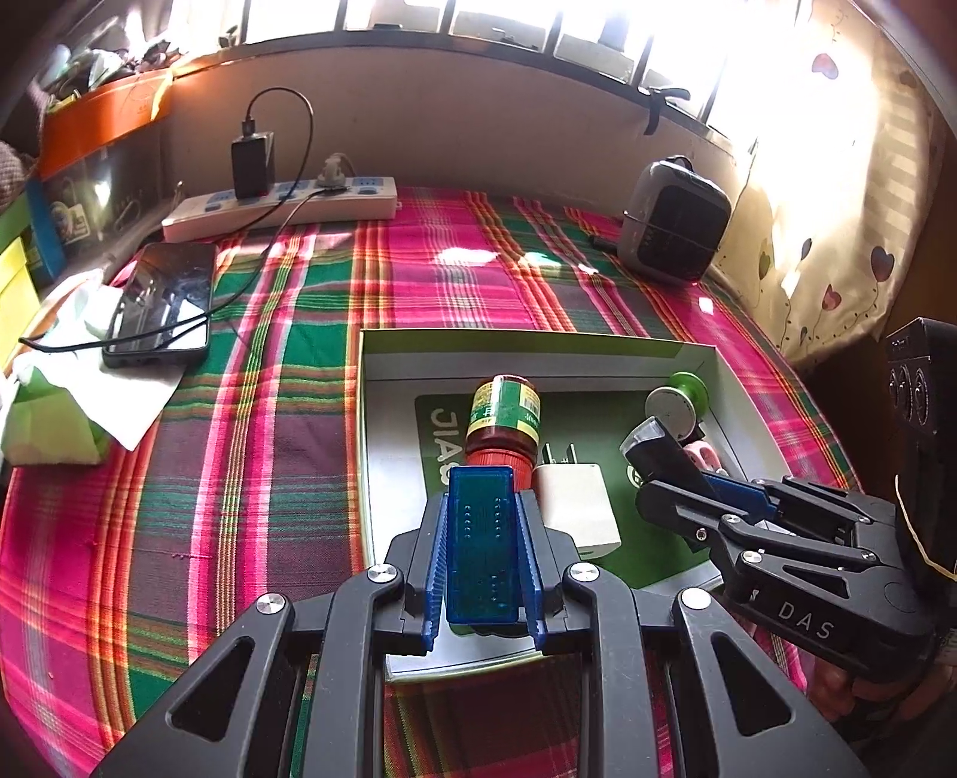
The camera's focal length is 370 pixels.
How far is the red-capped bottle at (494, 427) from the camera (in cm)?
15.4
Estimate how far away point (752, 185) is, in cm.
40.1
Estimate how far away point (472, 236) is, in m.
0.331
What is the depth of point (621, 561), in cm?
15.2
